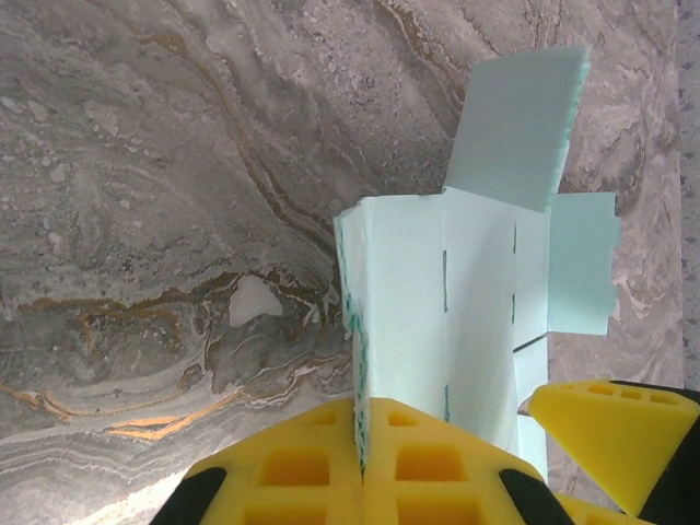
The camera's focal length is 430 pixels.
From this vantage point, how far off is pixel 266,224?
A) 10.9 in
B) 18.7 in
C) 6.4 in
C

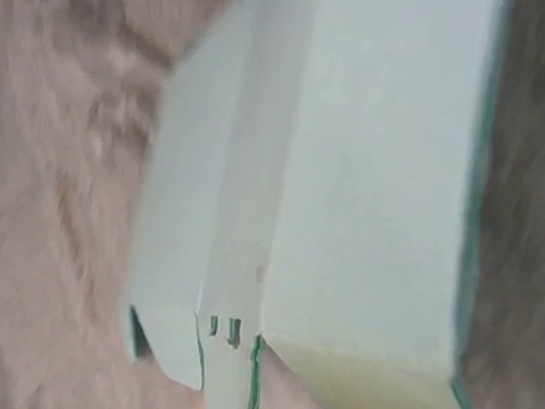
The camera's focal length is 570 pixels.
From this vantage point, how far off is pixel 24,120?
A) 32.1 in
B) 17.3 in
B

